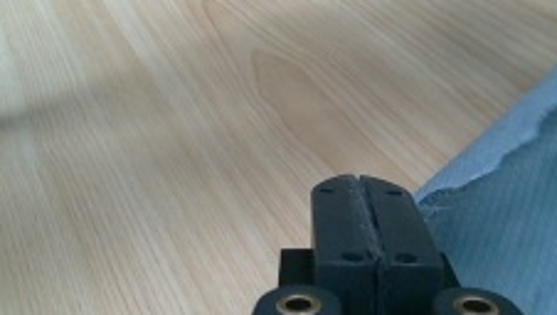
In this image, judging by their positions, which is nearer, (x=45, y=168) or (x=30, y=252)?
(x=30, y=252)

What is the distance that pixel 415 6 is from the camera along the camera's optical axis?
0.263 m

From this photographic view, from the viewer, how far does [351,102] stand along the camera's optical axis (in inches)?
8.72

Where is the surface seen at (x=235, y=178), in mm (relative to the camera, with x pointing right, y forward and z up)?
(-16, 201, -8)

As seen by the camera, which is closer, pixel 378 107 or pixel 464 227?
pixel 464 227

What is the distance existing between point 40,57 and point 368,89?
0.164 m

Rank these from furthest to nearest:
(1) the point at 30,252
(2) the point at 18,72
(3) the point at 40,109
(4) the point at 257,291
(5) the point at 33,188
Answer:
(2) the point at 18,72, (3) the point at 40,109, (5) the point at 33,188, (1) the point at 30,252, (4) the point at 257,291

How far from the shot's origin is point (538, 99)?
7.74 inches

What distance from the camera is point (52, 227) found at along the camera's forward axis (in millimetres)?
198

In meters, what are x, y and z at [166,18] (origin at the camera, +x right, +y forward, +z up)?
(-0.057, 0.286, 0.071)

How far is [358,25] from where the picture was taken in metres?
0.258

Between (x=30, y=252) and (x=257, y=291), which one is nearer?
(x=257, y=291)

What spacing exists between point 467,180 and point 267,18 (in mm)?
139

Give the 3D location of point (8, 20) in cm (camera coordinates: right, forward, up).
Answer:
(-14.5, 30.6, 7.3)

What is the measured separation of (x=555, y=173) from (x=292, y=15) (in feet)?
0.485

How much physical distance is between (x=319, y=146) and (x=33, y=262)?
0.110 meters

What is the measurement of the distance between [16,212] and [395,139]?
14.6cm

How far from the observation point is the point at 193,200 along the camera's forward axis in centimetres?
19.6

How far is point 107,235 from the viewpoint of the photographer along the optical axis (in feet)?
0.628

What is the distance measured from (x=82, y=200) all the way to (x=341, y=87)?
0.113 meters

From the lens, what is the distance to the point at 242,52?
0.837 feet

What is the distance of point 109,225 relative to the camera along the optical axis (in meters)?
0.194

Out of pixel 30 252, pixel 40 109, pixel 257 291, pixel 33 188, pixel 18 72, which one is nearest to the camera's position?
pixel 257 291
